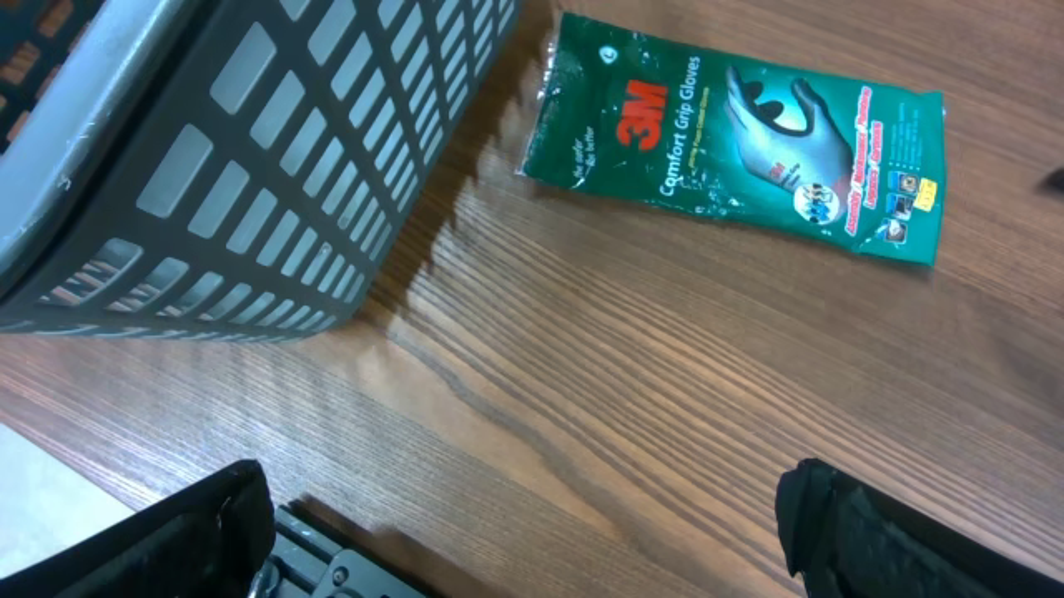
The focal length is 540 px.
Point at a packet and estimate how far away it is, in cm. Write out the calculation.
Location: (710, 133)
Endpoints: (540, 95), (944, 183)
Span in the image = √((944 − 540)² + (183 − 95)²) = 413 px
Physical span ≈ 29.3 cm
Depth = focal length × physical span / span in the image = 540 × 29.3 / 413 = 38.3 cm
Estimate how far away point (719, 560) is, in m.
0.34
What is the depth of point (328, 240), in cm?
26.5
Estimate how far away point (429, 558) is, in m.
0.35
